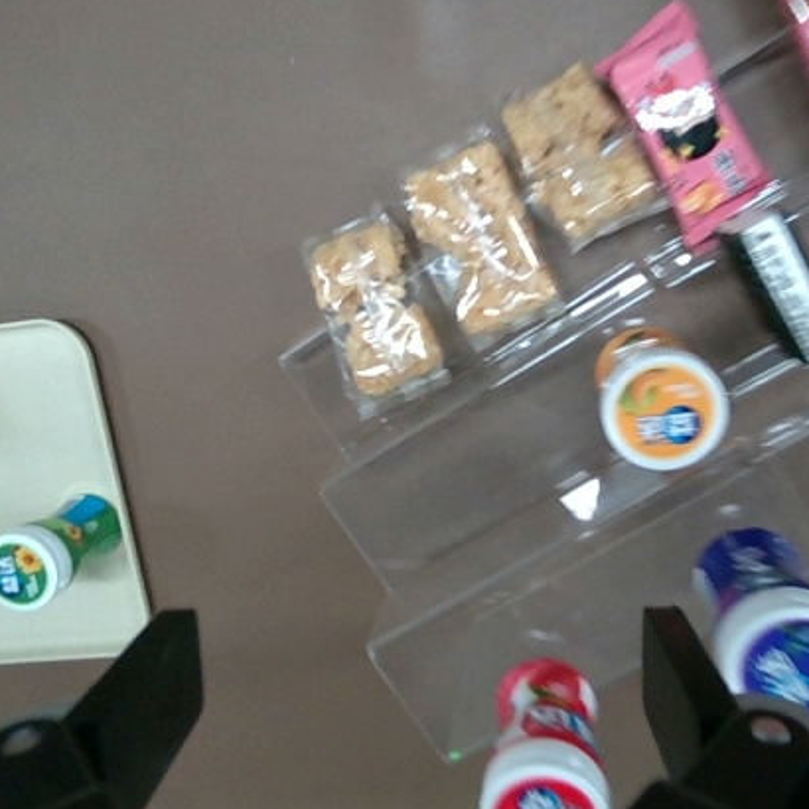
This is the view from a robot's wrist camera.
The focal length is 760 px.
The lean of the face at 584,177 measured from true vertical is 53 degrees.
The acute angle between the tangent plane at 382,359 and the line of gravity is 87 degrees.
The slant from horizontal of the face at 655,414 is 5 degrees.
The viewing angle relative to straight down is 19 degrees.
